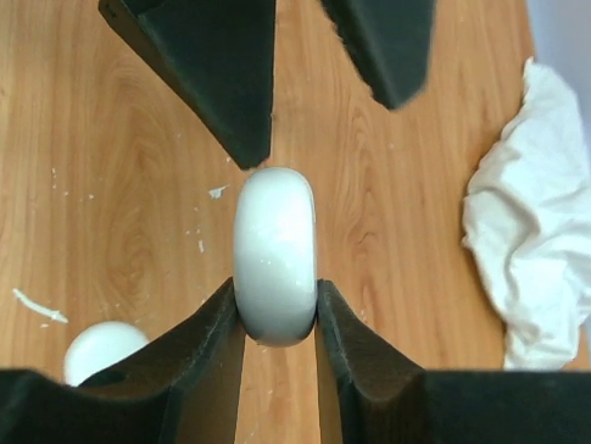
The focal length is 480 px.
**For this image, determine the depth of the surface at (366, 311). A rough figure will do.**
40 cm

**Give the depth of the surface at (263, 127) relative to the camera. A rough figure will do.**
18 cm

**For this image, determine the depth of the surface at (257, 212). A rough figure will do.**
11 cm

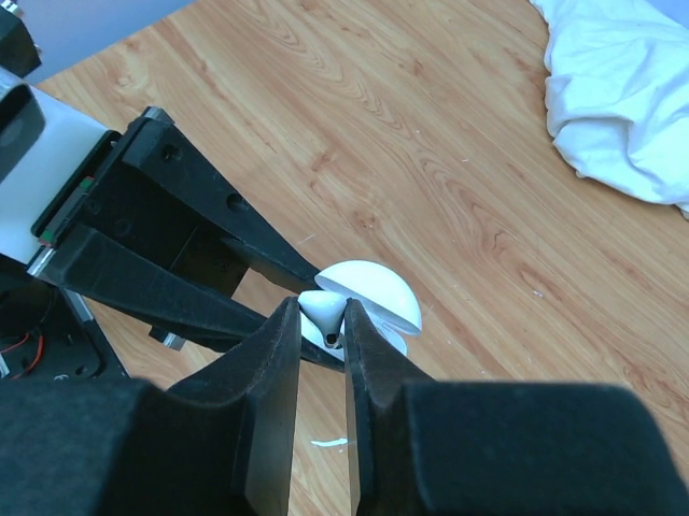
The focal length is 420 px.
**For this image, determine the depth of the surface at (458, 372). A rough figure will do.**
38 cm

**Give the depth of the surface at (207, 249) relative to the camera. A rough figure will do.**
20 cm

**For this image, determine the depth of the surface at (366, 151). A rough figure will do.**
48 cm

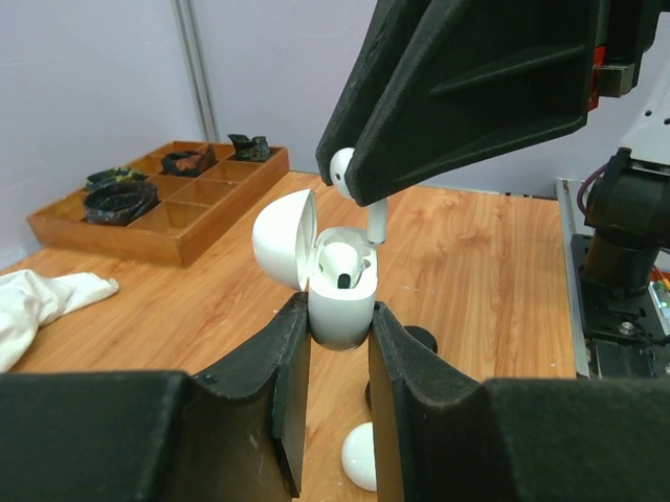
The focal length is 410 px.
**For this image, determine the depth of the surface at (532, 22). A rough figure will do.**
11 cm

**Give the depth of the surface at (616, 196) relative to the camera. A rough figure will do.**
39 cm

**For this image, determine the depth of the surface at (199, 341). A rough figure will do.**
42 cm

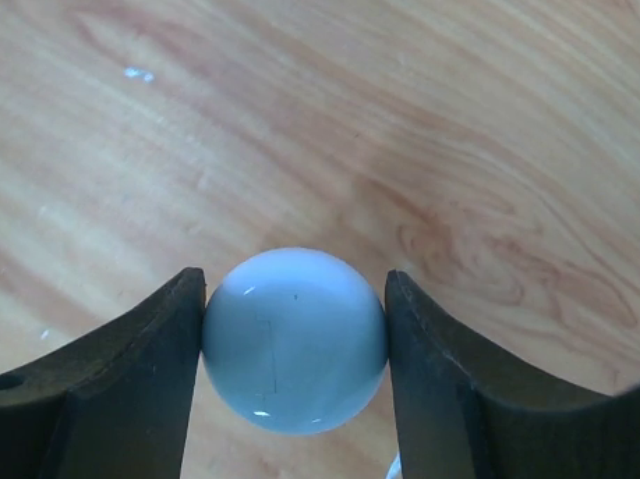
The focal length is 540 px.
**For this image, determine the depth of the surface at (481, 53). A rough figure will do.**
16 cm

**Give the depth of the surface at (420, 352) relative to the camera. A rough figure will do.**
10 cm

**For this image, determine the depth of the surface at (357, 365). A rough figure will do.**
13 cm

